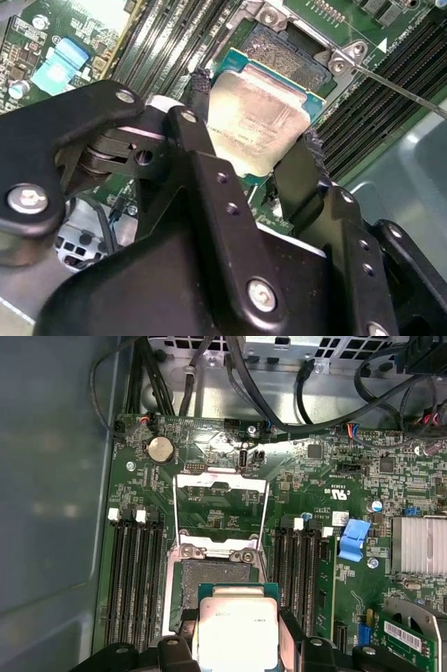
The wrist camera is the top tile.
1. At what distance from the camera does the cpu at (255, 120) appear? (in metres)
0.143 m
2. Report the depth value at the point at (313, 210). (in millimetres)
127 mm
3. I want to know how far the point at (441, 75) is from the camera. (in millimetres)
191 mm
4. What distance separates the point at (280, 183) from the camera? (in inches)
6.0 in
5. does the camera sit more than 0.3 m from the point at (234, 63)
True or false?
false
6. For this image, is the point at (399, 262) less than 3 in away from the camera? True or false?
false
